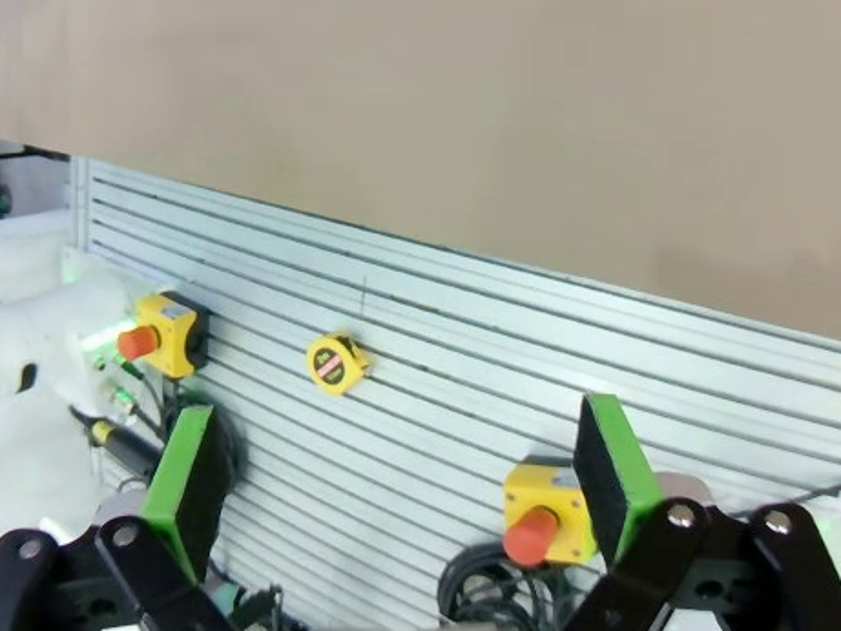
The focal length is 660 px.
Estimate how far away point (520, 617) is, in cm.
57.3
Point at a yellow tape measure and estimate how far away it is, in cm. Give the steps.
Location: (336, 360)
Edge pixels: (318, 341), (352, 386)
Size in pixels = √((352 - 318)² + (386 - 341)²) = 56 px
True size ≈ 5.7 cm
Distance = focal length × true size / size in pixels = 660 × 5.7 / 56 = 67.2 cm
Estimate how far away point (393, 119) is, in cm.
43.8
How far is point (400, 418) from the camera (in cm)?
64.7
